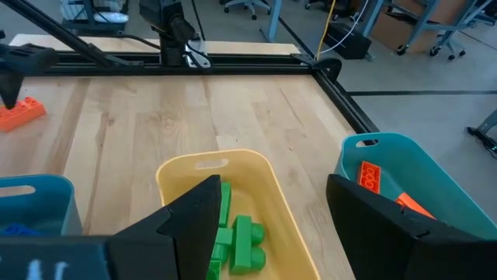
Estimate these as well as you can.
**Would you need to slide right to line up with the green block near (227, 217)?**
nope

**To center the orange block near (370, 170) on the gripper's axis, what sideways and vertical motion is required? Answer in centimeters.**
right by 19.3, down by 13.9

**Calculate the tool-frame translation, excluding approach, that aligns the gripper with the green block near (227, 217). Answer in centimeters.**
left by 3.9, down by 14.7

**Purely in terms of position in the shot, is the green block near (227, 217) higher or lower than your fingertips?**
lower

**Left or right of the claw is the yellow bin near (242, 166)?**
left

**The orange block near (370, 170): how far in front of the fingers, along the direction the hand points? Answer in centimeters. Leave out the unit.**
28.2

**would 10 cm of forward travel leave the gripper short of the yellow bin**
yep

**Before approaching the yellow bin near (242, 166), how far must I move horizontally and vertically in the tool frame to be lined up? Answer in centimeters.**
left by 2.1, down by 10.1

